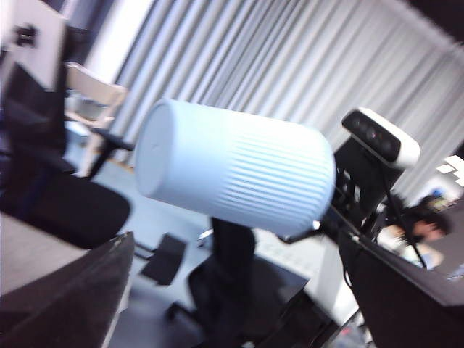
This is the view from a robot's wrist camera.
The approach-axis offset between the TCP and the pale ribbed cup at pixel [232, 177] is 79 millimeters.
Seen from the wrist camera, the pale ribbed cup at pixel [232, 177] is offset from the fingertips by 3 millimeters to the left.
